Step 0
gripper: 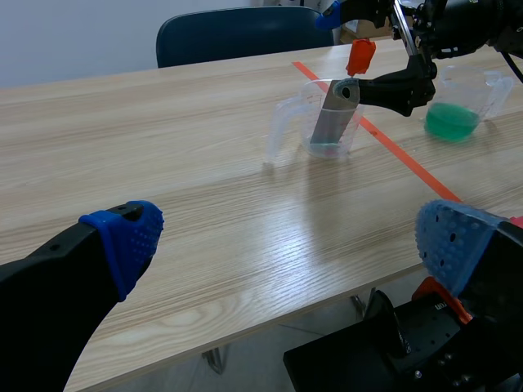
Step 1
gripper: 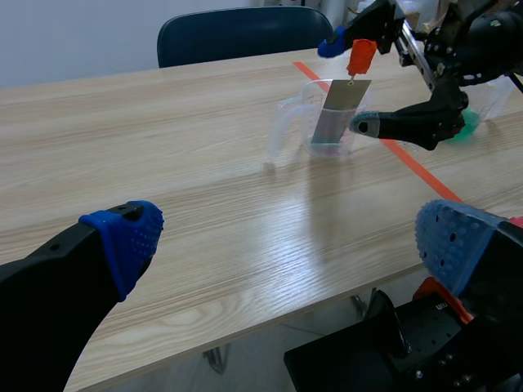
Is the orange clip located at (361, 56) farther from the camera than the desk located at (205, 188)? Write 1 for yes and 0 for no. 0
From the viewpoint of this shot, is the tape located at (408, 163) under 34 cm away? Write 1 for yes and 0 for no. 0
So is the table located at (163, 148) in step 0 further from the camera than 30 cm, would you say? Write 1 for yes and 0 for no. 1
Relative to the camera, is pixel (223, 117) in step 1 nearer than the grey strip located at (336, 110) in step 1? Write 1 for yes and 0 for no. 0
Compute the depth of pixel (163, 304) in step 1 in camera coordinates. 30.3 cm.
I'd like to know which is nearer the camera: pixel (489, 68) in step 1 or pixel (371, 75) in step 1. Pixel (489, 68) in step 1.
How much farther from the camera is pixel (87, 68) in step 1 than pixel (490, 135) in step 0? 33.1 cm.
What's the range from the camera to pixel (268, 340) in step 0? 99.5 cm.
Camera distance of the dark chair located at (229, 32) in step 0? 74.3 cm.
